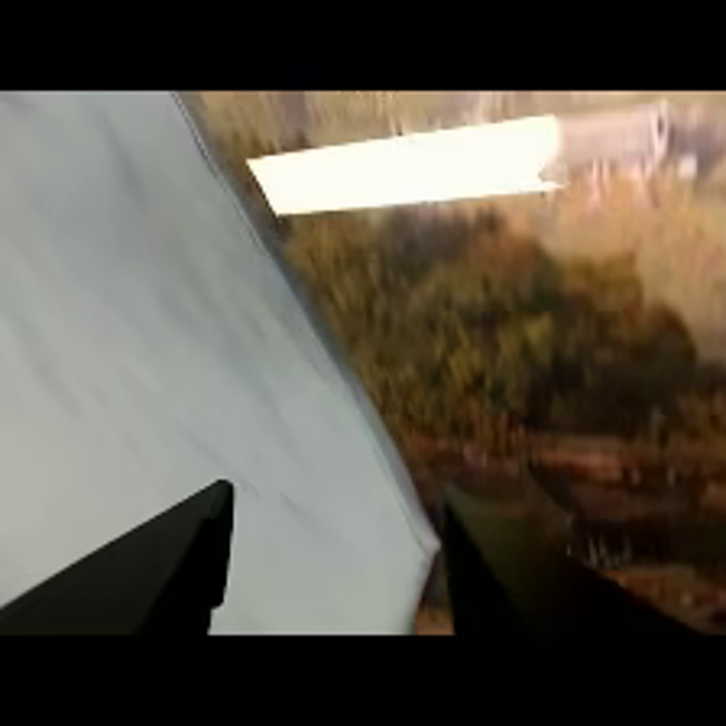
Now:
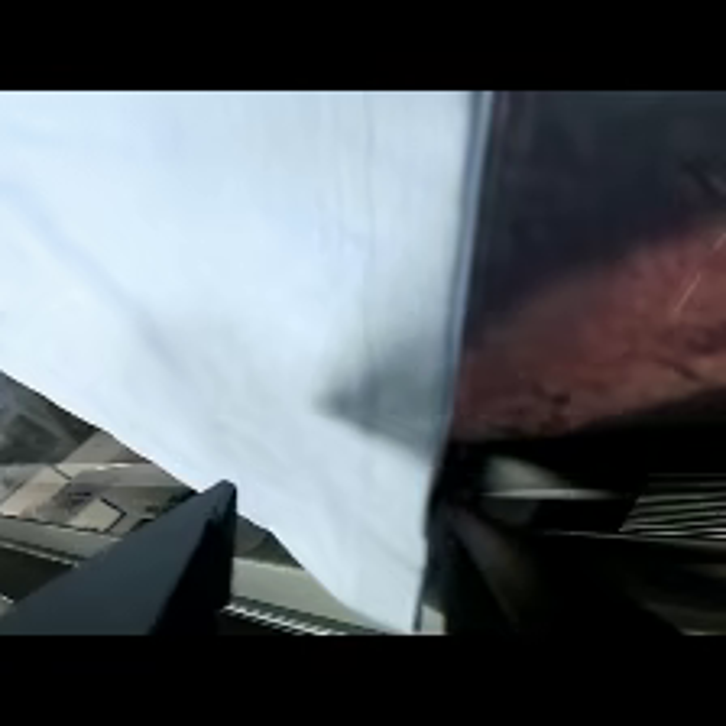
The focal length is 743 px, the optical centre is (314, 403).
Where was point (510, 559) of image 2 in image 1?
on the gripper
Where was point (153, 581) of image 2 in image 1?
on the gripper
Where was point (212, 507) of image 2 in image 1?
on the gripper
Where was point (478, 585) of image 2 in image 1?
on the gripper
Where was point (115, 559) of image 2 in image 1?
on the gripper
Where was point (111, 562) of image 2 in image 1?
on the gripper
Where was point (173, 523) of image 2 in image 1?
on the gripper
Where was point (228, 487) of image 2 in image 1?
on the gripper
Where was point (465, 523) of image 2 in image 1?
on the gripper
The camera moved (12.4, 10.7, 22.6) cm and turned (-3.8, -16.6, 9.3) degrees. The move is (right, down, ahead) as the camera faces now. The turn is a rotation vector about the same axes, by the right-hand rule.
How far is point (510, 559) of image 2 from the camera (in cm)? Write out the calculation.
In image 1: it moves with the camera, so can't triangulate
Estimated depth ~ 14.6 cm
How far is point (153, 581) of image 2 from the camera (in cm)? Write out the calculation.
In image 1: it moves with the camera, so can't triangulate
Estimated depth ~ 14.2 cm
